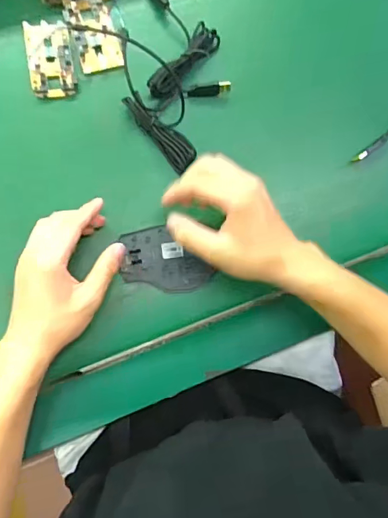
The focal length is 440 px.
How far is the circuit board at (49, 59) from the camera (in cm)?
46.1
